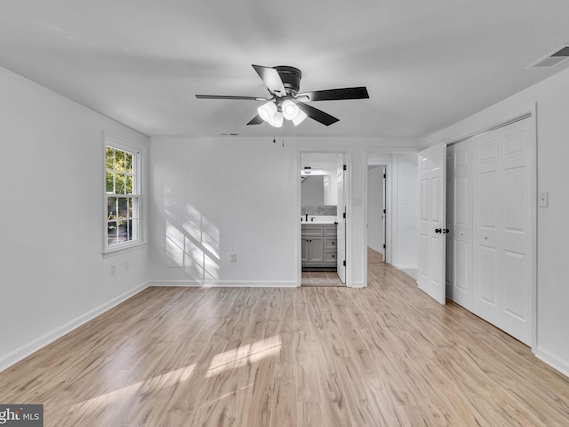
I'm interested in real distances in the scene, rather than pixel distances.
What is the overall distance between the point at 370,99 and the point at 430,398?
8.41 ft

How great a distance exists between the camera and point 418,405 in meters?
2.01

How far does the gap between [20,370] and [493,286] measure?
172 inches

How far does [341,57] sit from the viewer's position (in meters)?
2.22

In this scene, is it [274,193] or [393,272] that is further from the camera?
[393,272]

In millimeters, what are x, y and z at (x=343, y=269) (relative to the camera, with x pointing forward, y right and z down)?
(5133, 961, 908)

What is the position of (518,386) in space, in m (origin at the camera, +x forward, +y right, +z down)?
(2.20, 1.66, 1.22)

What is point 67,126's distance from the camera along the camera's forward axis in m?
3.28

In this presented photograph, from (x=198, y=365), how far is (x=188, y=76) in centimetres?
233

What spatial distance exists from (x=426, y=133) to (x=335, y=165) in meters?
2.59

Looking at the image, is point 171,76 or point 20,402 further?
point 171,76

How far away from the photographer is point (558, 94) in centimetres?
247

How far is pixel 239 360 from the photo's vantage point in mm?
2643

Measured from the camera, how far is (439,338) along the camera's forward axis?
3018 mm

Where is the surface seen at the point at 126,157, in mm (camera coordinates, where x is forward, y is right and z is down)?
(4630, -2258, -802)

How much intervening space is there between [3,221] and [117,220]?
178 centimetres

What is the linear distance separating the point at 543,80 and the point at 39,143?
4415 millimetres

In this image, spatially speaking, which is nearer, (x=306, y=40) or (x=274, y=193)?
(x=306, y=40)

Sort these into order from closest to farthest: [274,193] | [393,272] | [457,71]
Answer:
[457,71], [274,193], [393,272]

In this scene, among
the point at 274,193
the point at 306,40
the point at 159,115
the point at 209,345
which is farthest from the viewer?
the point at 274,193

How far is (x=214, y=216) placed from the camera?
16.5 feet

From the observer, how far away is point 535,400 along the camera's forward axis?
2048 millimetres

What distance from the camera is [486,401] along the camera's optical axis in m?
2.04
